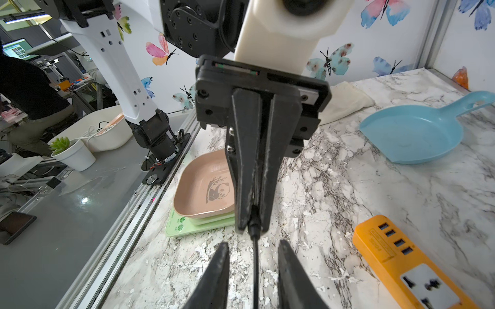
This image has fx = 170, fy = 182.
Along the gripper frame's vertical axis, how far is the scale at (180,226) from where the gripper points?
The up/down offset of the scale at (180,226) from the tool axis, in the gripper's frame, is 17.4 centimetres down.

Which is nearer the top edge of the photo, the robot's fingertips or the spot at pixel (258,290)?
The robot's fingertips are nearer the top of the photo than the spot at pixel (258,290).

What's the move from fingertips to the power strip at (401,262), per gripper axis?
To get to the power strip at (401,262): 17.3 centimetres right, 10.4 centimetres down and 6.4 centimetres forward.

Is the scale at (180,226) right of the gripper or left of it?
I'd say left.

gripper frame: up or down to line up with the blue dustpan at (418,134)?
To aim directly at the blue dustpan at (418,134), the end effector must shift, in its own frame, down.

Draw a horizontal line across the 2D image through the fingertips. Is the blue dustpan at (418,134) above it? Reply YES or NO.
YES.

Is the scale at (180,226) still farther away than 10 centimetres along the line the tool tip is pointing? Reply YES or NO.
YES.

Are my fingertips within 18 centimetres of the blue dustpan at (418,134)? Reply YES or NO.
NO.

